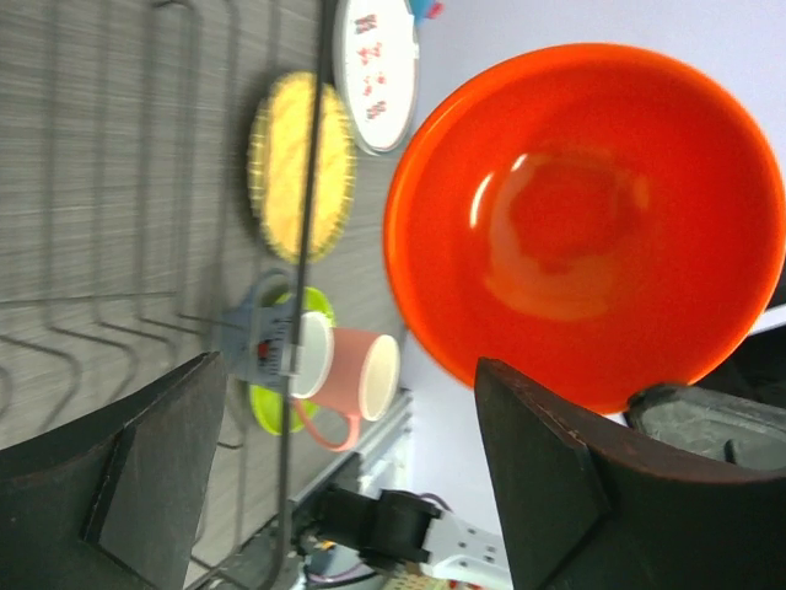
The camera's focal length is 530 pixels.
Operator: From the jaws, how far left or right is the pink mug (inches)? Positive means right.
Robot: 0.2
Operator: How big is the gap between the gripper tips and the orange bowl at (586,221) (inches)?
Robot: 4.1
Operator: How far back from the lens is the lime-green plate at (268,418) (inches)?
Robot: 20.2
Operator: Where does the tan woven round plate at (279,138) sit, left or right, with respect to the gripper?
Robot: left
